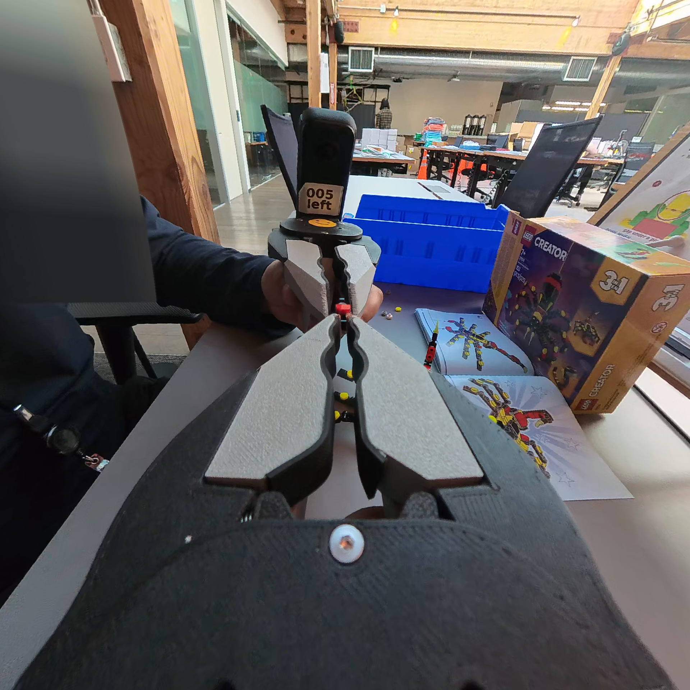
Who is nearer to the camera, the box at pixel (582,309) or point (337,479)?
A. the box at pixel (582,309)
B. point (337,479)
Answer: B
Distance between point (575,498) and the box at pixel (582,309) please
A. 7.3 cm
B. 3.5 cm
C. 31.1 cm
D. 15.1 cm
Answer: D
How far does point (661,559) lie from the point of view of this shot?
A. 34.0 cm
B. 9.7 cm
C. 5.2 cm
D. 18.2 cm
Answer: D
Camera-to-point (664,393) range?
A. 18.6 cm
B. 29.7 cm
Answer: B
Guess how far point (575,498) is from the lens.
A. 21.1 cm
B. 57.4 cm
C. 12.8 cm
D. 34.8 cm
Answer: A
